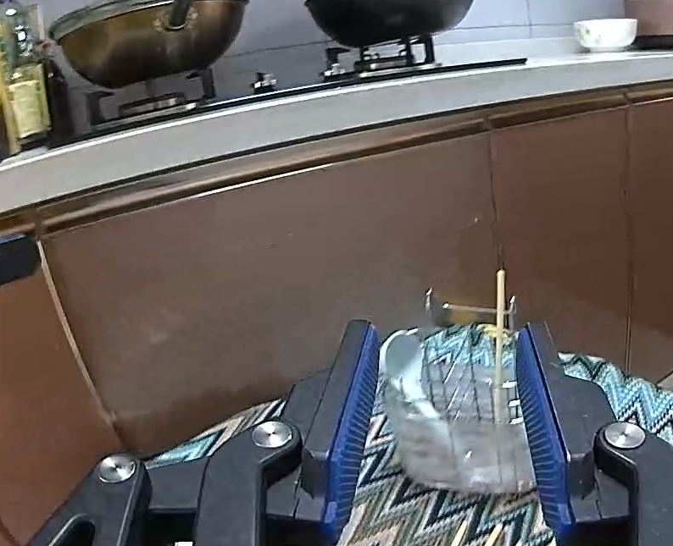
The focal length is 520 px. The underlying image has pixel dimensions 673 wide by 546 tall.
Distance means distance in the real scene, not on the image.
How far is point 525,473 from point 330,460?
389 millimetres

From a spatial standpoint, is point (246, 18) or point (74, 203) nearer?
point (74, 203)

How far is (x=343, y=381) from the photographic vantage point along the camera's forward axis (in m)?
0.103

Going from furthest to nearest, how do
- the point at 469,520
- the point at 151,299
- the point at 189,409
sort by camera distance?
1. the point at 189,409
2. the point at 151,299
3. the point at 469,520

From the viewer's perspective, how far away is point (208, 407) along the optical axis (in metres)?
0.631

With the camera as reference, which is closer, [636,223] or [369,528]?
[369,528]

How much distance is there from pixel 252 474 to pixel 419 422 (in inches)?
14.44

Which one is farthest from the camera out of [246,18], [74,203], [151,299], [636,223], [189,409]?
[246,18]

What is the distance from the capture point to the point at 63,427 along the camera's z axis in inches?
22.51

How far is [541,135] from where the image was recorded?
2.233 feet

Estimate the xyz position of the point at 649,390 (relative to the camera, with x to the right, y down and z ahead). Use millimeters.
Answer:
(330, 140, 486)

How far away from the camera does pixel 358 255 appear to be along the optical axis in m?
0.639

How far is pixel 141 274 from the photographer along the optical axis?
1.815 feet

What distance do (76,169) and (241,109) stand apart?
0.190 m

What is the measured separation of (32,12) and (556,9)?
1.355 metres

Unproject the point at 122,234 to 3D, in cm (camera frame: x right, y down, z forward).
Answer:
(-23.4, -3.5, 53.3)

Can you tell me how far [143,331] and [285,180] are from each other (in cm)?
23.9

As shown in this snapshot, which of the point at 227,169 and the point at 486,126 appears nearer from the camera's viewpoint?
the point at 227,169

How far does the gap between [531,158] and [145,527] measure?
713 millimetres

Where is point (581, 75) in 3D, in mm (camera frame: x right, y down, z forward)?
(352, -287, 664)

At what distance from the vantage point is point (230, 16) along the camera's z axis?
712 mm

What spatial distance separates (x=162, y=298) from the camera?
0.570m

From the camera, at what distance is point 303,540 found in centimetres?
7.9
